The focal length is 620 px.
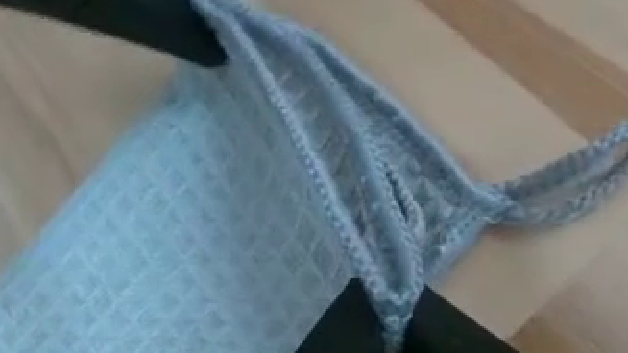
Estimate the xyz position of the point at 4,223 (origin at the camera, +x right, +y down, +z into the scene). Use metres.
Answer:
(-0.099, 0.015, 0.204)

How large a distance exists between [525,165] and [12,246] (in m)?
0.16

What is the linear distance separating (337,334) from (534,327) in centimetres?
5.5

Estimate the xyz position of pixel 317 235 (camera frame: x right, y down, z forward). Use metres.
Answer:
(0.001, 0.013, 0.135)

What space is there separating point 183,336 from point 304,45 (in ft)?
0.25

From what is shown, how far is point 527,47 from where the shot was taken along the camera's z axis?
12.9 centimetres

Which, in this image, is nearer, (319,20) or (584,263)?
(584,263)

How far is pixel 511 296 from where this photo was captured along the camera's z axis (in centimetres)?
12.1

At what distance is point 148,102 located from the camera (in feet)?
0.59

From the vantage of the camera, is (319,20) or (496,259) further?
(319,20)

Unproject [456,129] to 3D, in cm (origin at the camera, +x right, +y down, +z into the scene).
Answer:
(3.1, -1.0, 13.3)

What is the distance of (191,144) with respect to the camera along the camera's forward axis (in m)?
0.16

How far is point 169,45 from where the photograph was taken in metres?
0.14

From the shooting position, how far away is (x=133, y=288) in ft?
0.54

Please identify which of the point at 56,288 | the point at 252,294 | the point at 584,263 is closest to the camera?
the point at 584,263

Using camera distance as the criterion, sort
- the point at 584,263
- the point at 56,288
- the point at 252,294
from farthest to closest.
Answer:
the point at 56,288, the point at 252,294, the point at 584,263

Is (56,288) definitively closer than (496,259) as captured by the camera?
No

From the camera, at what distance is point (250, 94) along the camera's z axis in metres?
0.15

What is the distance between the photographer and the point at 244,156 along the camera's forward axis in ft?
0.49

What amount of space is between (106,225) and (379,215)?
3.49 inches

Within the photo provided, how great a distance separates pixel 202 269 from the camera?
154 mm

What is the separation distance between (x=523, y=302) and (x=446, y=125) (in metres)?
0.04
